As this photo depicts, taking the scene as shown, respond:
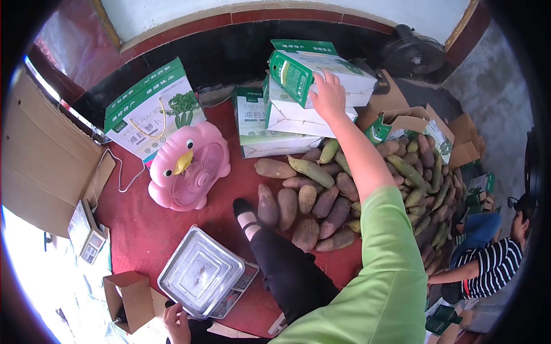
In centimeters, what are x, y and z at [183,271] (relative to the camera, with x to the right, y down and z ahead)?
(-34.4, 39.7, 55.3)

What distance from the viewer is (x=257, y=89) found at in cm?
89.4

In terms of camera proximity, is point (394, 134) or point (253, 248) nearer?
point (253, 248)

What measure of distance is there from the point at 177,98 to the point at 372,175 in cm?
60.8

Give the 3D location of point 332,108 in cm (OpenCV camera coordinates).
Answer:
(13.8, -14.0, 35.9)

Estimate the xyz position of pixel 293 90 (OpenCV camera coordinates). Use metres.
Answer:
(0.079, -0.275, 0.555)

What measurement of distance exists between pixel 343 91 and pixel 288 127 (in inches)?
12.10

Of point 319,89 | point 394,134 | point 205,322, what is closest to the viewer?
point 319,89

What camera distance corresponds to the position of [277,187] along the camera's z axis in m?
0.75

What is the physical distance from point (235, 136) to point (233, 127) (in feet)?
0.20

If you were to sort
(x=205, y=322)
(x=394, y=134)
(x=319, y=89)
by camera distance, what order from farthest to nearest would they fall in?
(x=394, y=134) > (x=205, y=322) > (x=319, y=89)

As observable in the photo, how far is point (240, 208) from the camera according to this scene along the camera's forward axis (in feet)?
2.29

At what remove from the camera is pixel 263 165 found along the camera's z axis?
720 mm

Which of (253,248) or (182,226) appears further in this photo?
(182,226)

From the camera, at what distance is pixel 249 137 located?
26.93 inches

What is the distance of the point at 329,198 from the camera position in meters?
0.68

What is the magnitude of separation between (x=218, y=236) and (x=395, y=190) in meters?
0.66

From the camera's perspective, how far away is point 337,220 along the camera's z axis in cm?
66.5

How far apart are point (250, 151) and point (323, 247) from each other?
0.50m

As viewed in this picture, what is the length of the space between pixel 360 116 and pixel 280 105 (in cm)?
50.4

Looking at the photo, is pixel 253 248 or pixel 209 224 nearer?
pixel 253 248

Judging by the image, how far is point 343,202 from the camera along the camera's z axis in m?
0.68

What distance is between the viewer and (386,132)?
0.64m
